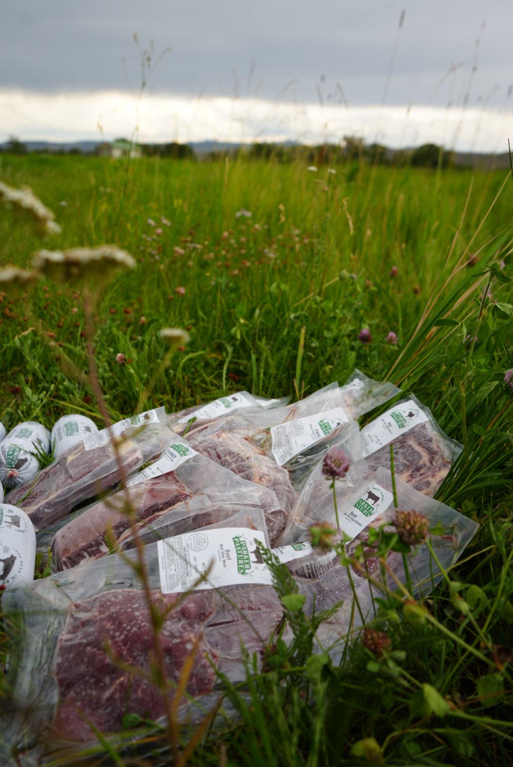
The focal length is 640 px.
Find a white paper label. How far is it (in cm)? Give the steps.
Location: (213, 555)
Edges: (159, 565), (259, 555)
Apparent span = sqrt((259 - 159)^2 + (565 - 555)^2) = 100 px
Real span: about 9.5 cm
Distance = focal length * real span / apparent span = 640 * 9.5 / 100 = 60.8 cm
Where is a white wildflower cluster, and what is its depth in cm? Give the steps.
Location: (82, 262)
Edges: (33, 265), (134, 260)
Apparent span = sqrt((134 - 33)^2 + (265 - 260)^2) = 101 px
Real span: about 6.6 cm
Distance = focal length * real span / apparent span = 640 * 6.6 / 101 = 41.8 cm
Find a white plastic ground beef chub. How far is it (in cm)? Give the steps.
Location: (71, 433)
Edges: (52, 445), (90, 418)
Apparent span = sqrt((90 - 52)^2 + (445 - 418)^2) = 47 px
Real span: about 6.2 cm
Distance = focal length * real span / apparent span = 640 * 6.2 / 47 = 84.4 cm
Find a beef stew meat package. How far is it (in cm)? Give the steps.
Location: (165, 504)
Edges: (57, 534), (294, 495)
Apparent span = sqrt((294 - 57)^2 + (534 - 495)^2) = 240 px
Real span: about 25.5 cm
Distance = focal length * real span / apparent span = 640 * 25.5 / 240 = 68.0 cm
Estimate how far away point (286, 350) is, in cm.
104.4
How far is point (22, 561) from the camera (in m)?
0.65
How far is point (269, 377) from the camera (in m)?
1.04
